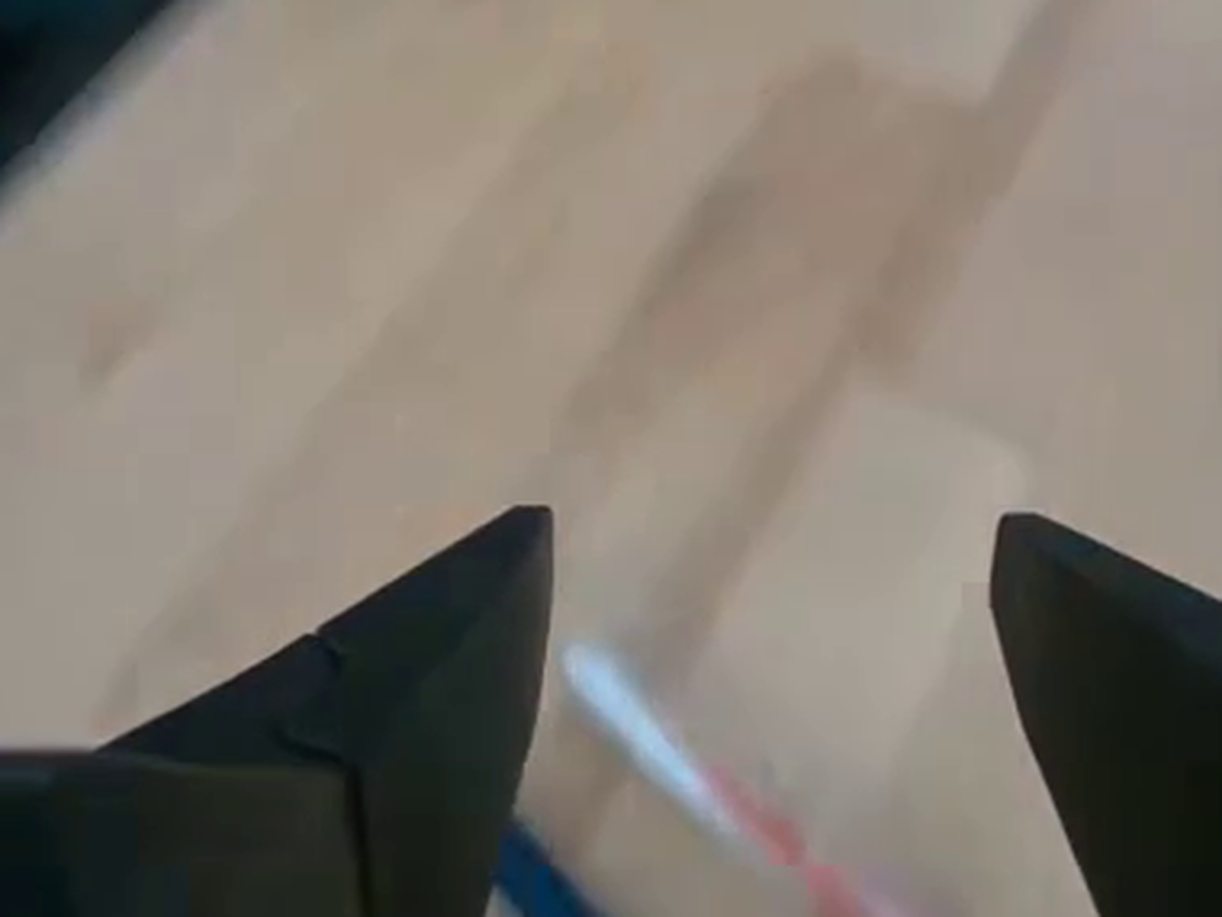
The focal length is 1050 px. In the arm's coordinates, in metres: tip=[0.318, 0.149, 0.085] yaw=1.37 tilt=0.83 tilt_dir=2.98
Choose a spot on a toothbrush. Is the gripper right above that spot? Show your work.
Toothbrush: pixel (715, 783)
Going straight down, the gripper lands at: (773, 701)
Error right in the image ≈ -0.010 m
Error up in the image ≈ -0.014 m
Image right, in the arm's axes = (cos(yaw), sin(yaw)) = (cos(1.37), sin(1.37)) = (0.199, 0.980)
Image up, in the arm's axes = (-sin(yaw), cos(yaw)) = (-0.980, 0.199)
Move = error right × image right + error up × image up = -0.010 × (0.199, 0.980) + (-0.014) × (-0.980, 0.199) = (0.012, -0.013) m
New position = tip + move = (0.318, 0.149) + (0.012, -0.013) = (0.330, 0.136) m
Length of the move = √(0.012² + (-0.013)²) = 0.018 m
Lined up (within 0.02 m)? 0.018 < 0.02, so yes
